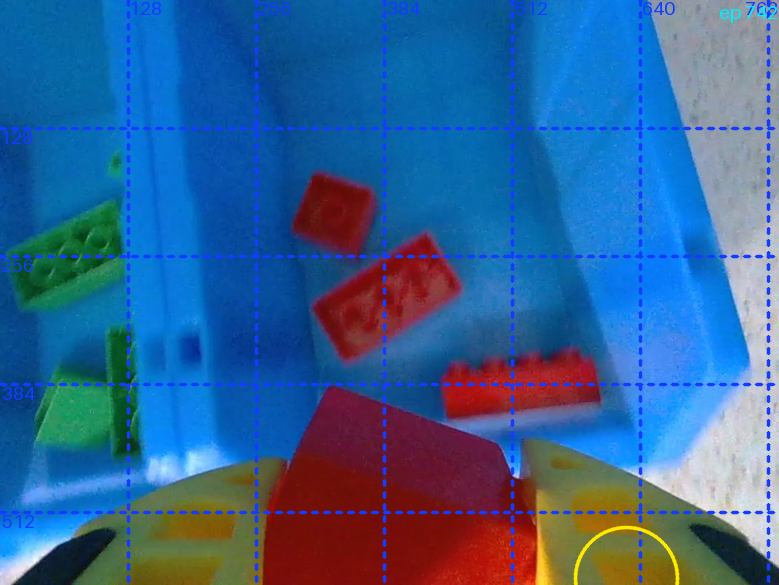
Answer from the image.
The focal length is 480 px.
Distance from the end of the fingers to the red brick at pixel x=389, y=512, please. 2.6 centimetres away.
